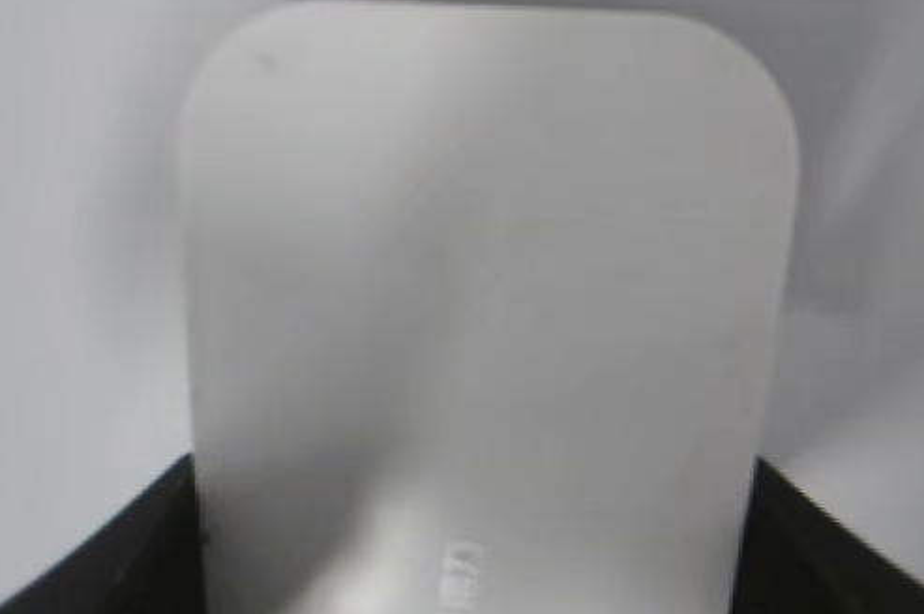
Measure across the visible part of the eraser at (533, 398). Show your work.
Real size ≈ 6.3 cm
Opposite edges: (193, 398), (765, 398)
Size in pixels = 765 - 193 = 572 px
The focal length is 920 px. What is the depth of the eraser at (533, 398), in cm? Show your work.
Depth = focal length × real size / size in pixels = 920 × 6.3 / 572 = 10.1 cm
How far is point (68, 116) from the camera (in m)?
0.127
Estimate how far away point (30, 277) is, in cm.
13.7
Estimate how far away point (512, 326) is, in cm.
10.0
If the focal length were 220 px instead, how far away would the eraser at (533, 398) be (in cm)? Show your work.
Depth = focal length × real size / size in pixels = 220 × 6.3 / 572 = 2.4 cm
